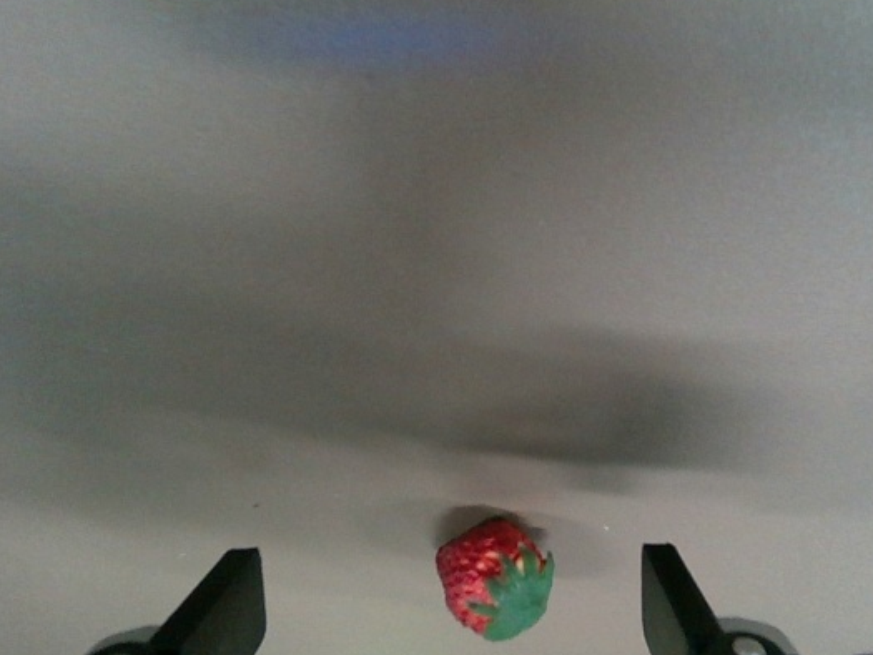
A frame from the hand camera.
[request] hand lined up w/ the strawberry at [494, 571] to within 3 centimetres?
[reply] Yep
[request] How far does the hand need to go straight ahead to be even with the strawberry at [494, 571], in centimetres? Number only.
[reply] 1.5
